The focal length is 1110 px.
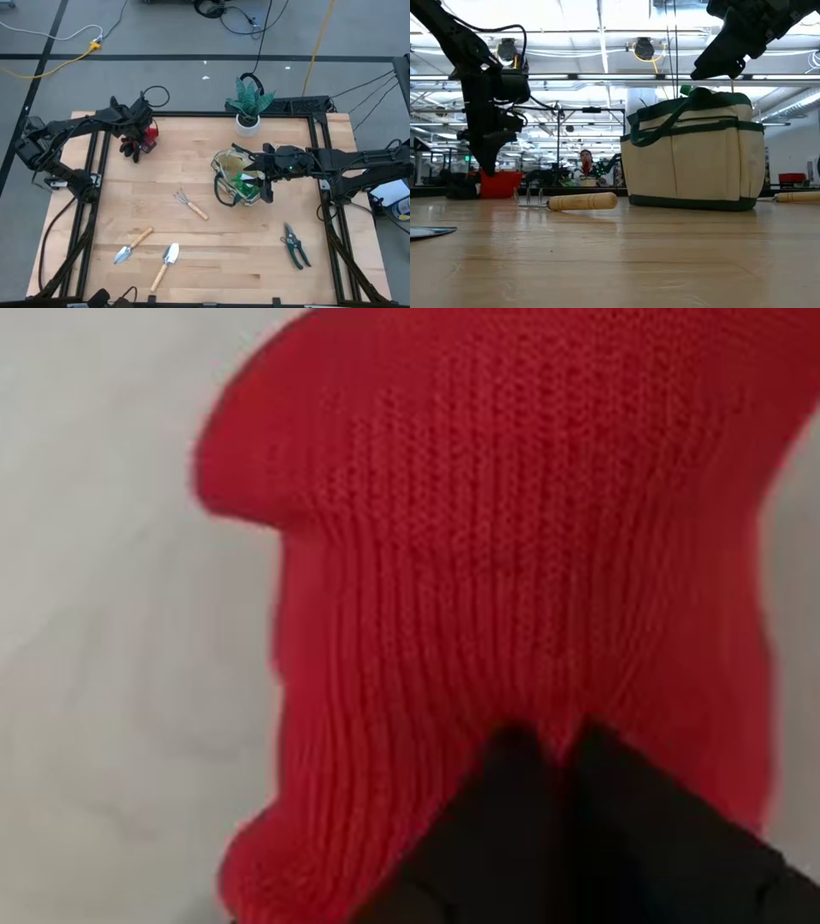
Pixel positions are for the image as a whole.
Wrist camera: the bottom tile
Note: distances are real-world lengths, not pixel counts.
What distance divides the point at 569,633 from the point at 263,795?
7.7 cm

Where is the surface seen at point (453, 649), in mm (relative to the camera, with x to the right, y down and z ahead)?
(4, 3, 98)

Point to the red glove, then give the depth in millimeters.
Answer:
(553, 493), 93 millimeters

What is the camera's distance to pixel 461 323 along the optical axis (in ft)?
0.317

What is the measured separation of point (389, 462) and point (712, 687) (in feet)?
0.126

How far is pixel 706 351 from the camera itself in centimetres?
9.3

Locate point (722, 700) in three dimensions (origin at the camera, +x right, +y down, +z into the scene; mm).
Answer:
(31, 8, 108)

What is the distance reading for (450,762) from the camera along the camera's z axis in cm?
10.0

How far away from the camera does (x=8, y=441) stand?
0.162 m

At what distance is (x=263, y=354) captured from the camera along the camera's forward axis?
0.368ft

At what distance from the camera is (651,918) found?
2.82 inches

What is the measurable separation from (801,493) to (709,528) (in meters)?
0.050

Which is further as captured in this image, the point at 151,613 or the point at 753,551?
the point at 151,613

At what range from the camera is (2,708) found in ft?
0.546

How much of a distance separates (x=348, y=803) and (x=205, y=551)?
65 millimetres

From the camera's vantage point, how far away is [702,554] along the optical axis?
0.328 feet
